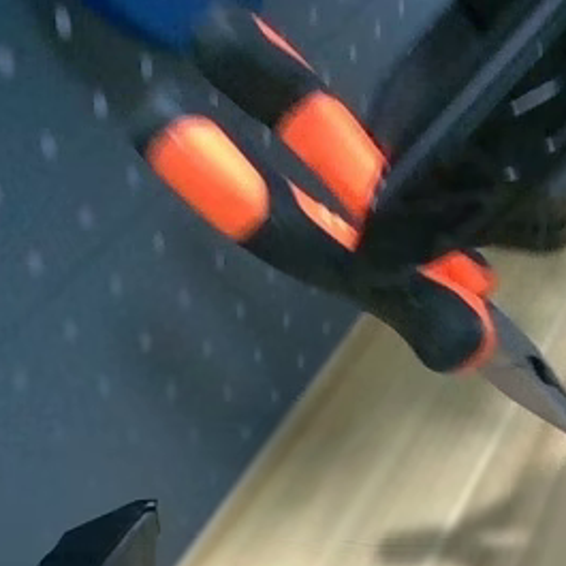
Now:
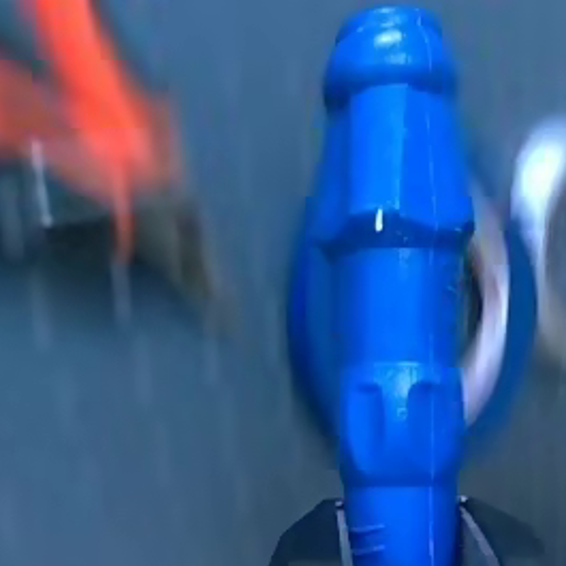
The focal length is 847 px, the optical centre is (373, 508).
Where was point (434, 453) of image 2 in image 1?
moved
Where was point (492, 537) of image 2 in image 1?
on the gripper
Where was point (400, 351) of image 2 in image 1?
out of view
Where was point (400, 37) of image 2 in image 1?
out of view
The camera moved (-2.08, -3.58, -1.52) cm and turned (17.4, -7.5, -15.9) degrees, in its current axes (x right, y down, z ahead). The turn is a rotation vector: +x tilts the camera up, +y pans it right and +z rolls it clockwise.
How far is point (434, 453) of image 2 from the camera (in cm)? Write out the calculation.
In image 1: it moved, so can't triangulate
Depth ≈ 12.0 cm
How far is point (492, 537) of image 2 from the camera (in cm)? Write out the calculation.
In image 1: it moves with the camera, so can't triangulate
Depth ≈ 11.4 cm
